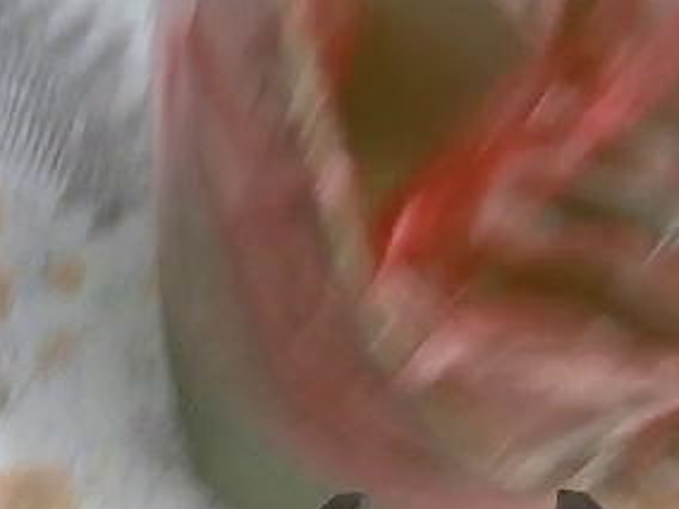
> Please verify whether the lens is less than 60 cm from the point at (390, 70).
Yep
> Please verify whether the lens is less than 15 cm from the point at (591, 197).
Nope
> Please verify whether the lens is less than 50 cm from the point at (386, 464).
Yep
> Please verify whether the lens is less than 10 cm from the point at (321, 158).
Nope
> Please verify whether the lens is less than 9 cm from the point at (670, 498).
Nope
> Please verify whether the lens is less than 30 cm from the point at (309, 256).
Yep
